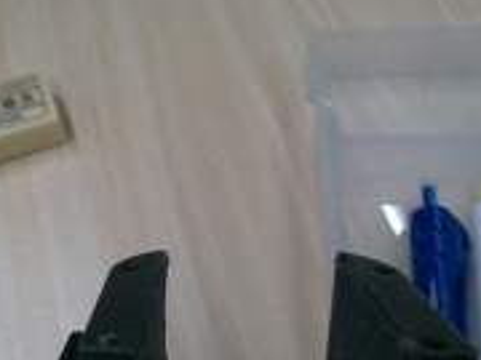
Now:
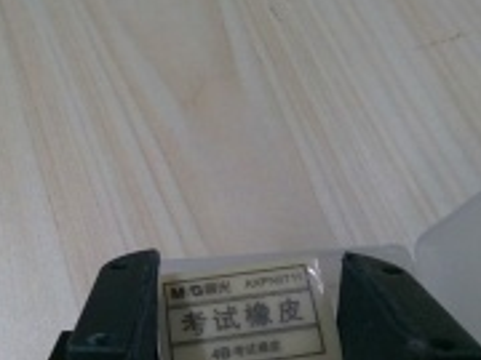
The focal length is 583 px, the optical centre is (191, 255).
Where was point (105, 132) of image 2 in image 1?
out of view
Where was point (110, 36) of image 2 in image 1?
out of view
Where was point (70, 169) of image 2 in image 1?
out of view
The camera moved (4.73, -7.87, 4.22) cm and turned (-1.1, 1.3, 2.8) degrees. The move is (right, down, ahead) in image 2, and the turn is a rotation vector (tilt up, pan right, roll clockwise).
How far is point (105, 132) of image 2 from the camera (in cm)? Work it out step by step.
In image 1: out of view, so can't triangulate
Estimated depth ≈ 18.3 cm
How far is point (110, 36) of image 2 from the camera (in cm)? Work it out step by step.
In image 1: out of view, so can't triangulate
Estimated depth ≈ 20.0 cm
